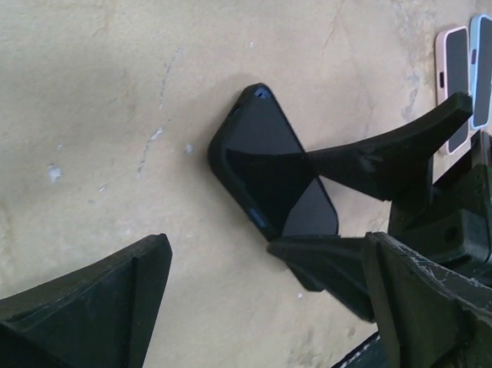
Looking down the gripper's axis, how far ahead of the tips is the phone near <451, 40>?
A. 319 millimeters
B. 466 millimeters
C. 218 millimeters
A.
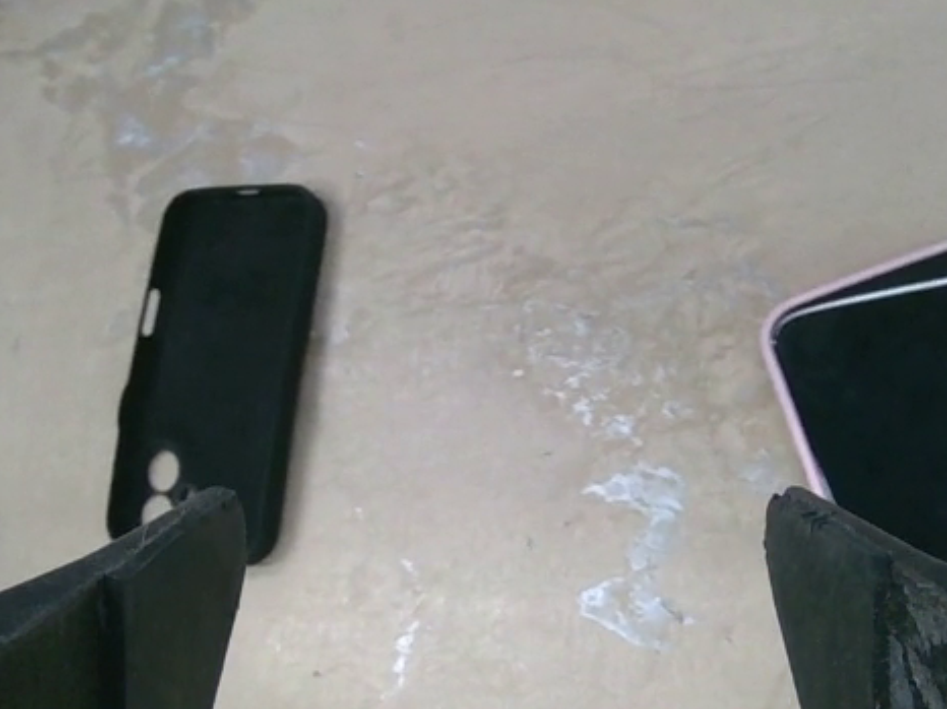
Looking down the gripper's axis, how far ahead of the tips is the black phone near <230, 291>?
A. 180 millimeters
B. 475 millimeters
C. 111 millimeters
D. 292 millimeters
A.
